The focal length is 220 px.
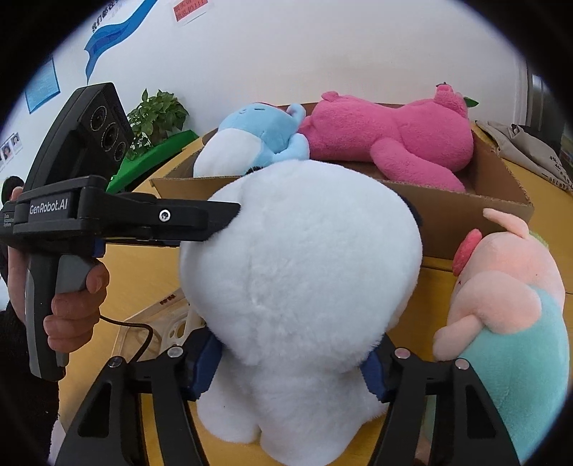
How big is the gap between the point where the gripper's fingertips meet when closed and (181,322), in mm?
136

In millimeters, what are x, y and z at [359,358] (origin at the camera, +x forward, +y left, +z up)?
(88, -32, -51)

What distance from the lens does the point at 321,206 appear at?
97 mm

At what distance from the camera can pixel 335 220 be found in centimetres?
9.5

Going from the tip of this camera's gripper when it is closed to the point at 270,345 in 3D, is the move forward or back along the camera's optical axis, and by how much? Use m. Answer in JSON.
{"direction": "back", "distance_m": 0.037}

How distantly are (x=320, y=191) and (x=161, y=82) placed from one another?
1.469 m

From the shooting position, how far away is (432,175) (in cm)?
23.0

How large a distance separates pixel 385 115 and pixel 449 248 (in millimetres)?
223

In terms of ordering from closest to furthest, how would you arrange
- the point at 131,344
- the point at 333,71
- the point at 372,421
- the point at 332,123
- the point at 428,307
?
1. the point at 372,421
2. the point at 428,307
3. the point at 131,344
4. the point at 332,123
5. the point at 333,71

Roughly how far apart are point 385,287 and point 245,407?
10.1cm

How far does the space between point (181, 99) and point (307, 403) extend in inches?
56.25

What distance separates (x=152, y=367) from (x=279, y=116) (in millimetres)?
323

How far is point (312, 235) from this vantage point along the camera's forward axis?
9.3 cm

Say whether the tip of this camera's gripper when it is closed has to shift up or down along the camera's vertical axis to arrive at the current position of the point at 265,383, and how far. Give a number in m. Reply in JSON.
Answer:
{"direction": "down", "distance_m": 0.031}

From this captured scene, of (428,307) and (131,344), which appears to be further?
(131,344)

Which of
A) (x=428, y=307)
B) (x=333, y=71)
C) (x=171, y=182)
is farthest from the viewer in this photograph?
(x=333, y=71)

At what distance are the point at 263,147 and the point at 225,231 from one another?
0.683ft

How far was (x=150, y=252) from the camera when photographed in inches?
11.59

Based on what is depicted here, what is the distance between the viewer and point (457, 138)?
0.216 m

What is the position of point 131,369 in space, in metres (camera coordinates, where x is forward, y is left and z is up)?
(0.062, 0.064, -0.049)

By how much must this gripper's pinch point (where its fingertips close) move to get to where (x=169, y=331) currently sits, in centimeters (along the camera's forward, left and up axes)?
(6.2, 12.3, -4.9)

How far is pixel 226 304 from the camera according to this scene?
0.095m

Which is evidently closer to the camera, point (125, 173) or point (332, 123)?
point (332, 123)

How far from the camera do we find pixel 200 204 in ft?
0.317

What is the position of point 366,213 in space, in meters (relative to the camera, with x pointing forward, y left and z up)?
(0.097, -0.036, 0.016)

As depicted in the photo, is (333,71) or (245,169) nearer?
(245,169)

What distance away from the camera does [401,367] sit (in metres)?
0.066
